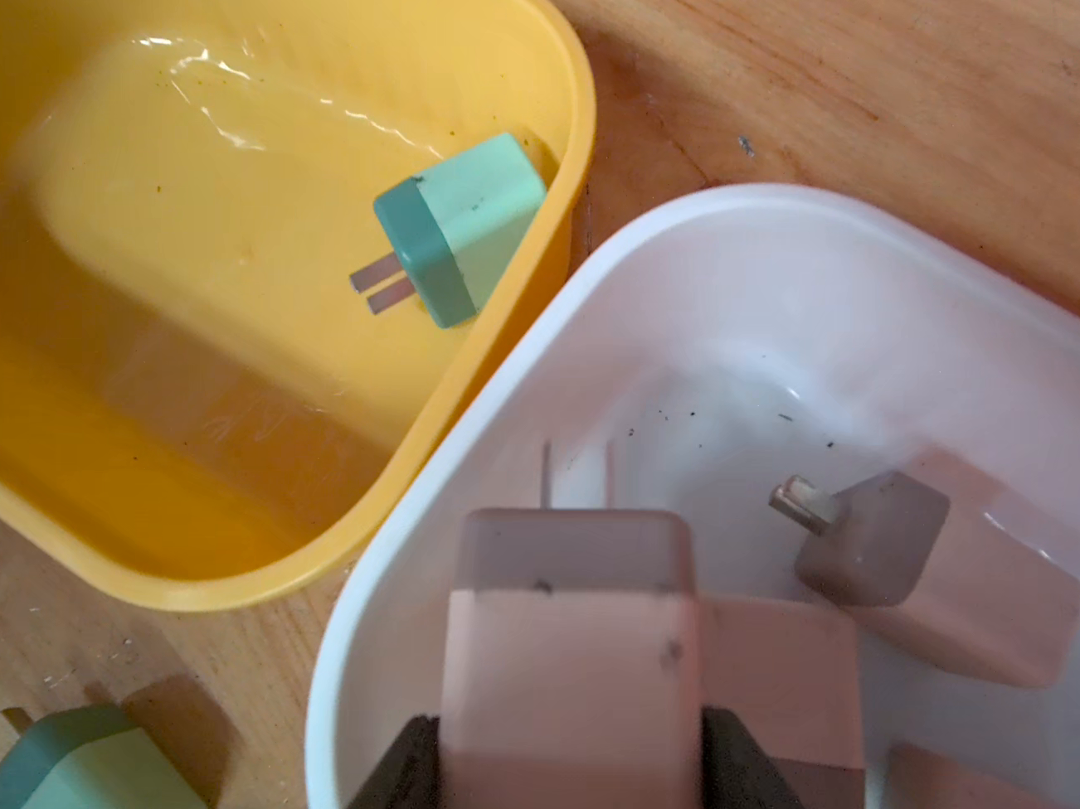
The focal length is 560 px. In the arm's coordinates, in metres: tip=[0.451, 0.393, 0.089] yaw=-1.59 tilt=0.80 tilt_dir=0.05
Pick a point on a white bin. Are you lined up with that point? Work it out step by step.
White bin: pixel (653, 327)
Going straight down, the gripper lands at: (572, 743)
Offset right in the picture: about 0.019 m
Offset up in the picture: about 0.090 m
Picture right, in the arm's axes = (cos(yaw), sin(yaw)) = (cos(-1.59), sin(-1.59)) = (-0.019, -1.000)
Picture up, in the arm's axes = (-sin(yaw), cos(yaw)) = (1.000, -0.019)
Move = offset right * picture right + offset up * picture up = 0.019 * (-0.019, -1.000) + 0.090 * (1.000, -0.019) = (0.090, -0.021) m
New position = tip + move = (0.451, 0.393) + (0.090, -0.021) = (0.541, 0.372) m
Length of the move = sqrt(0.090^2 + (-0.021)^2) = 0.092 m
Lined up (within 0.02 m)? 0.092 >= 0.02, so no
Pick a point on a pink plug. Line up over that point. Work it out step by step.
Pink plug: pixel (570, 673)
Going straight down, the gripper lands at: (572, 743)
Offset right in the picture: about 0.001 m
Offset up in the picture: about 0.011 m
Picture right, in the arm's axes = (cos(yaw), sin(yaw)) = (cos(-1.59), sin(-1.59)) = (-0.019, -1.000)
Picture up, in the arm's axes = (-sin(yaw), cos(yaw)) = (1.000, -0.019)
Move = offset right * picture right + offset up * picture up = 0.001 * (-0.019, -1.000) + 0.011 * (1.000, -0.019) = (0.011, -0.001) m
New position = tip + move = (0.451, 0.393) + (0.011, -0.001) = (0.462, 0.392) m
Length of the move = sqrt(0.011^2 + (-0.001)^2) = 0.011 m
Already lined up (within 0.02 m)? 0.011 < 0.02, so yes
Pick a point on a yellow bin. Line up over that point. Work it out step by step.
Yellow bin: pixel (135, 284)
Going straight down, the gripper lands at: (572, 743)
Offset right in the picture: about -0.169 m
Offset up in the picture: about 0.130 m
Picture right, in the arm's axes = (cos(yaw), sin(yaw)) = (cos(-1.59), sin(-1.59)) = (-0.019, -1.000)
Picture up, in the arm's axes = (-sin(yaw), cos(yaw)) = (1.000, -0.019)
Move = offset right * picture right + offset up * picture up = -0.169 * (-0.019, -1.000) + 0.130 * (1.000, -0.019) = (0.133, 0.167) m
New position = tip + move = (0.451, 0.393) + (0.133, 0.167) = (0.584, 0.560) m
Length of the move = sqrt(0.133^2 + 0.167^2) = 0.213 m
Already lined up (within 0.02 m)? 0.213 >= 0.02, so no
